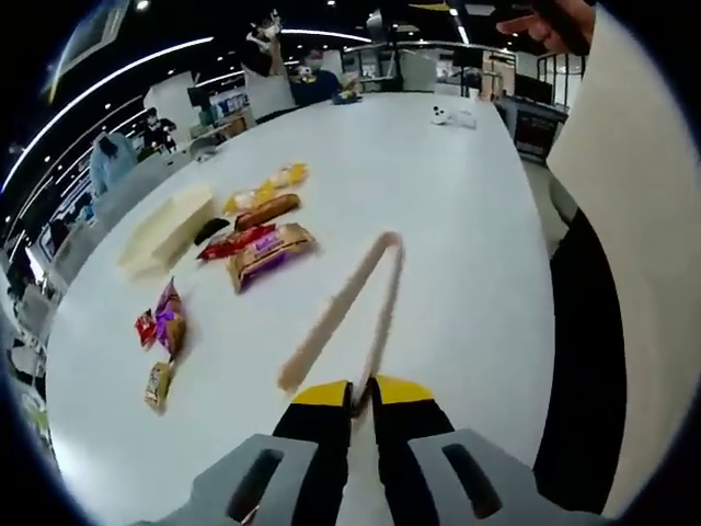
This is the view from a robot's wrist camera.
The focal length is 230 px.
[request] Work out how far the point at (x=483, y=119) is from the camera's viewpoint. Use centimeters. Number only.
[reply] 55.3
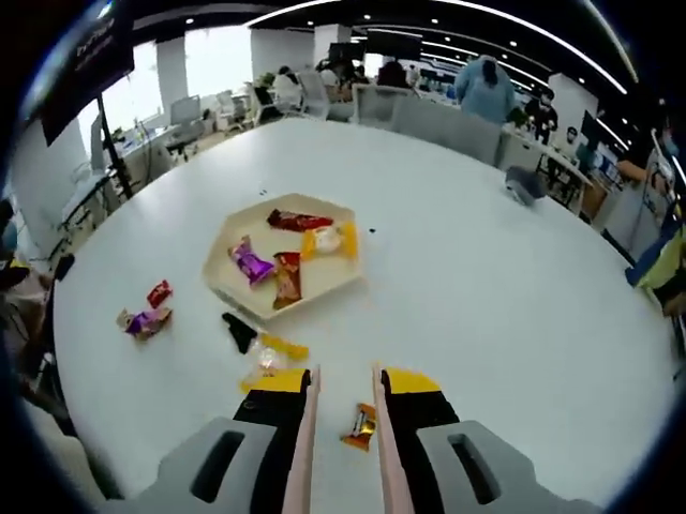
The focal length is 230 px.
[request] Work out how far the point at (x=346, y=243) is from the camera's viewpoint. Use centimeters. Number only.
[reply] 28.6
